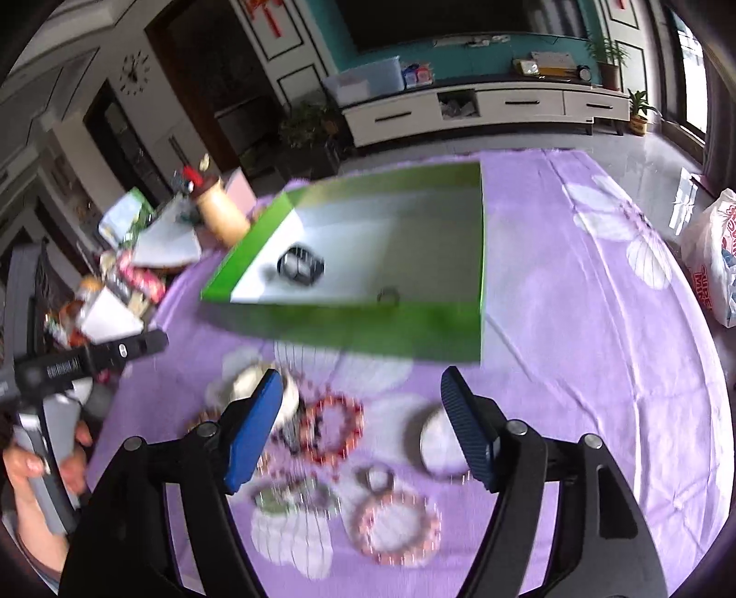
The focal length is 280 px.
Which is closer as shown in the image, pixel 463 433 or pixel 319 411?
pixel 463 433

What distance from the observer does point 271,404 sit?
0.338ft

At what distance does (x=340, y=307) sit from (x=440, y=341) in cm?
7.3

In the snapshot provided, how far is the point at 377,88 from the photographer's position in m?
1.388

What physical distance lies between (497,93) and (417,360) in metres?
1.791

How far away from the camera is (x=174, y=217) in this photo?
0.506 m

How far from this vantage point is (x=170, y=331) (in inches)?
15.20

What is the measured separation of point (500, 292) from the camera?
240 mm

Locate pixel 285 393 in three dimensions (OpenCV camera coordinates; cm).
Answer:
(-6.4, 7.6, 21.7)

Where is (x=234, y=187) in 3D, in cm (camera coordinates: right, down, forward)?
(-27.7, -24.1, 53.1)

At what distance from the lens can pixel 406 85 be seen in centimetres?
138.0

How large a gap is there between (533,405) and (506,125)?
6.176 feet

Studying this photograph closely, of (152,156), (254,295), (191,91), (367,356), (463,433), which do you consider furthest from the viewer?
(152,156)

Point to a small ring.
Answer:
(389, 296)

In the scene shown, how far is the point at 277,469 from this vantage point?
19.8 cm

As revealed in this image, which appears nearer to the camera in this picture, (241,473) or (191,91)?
(241,473)

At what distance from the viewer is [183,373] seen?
31.0 cm

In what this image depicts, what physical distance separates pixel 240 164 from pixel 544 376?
3069 mm
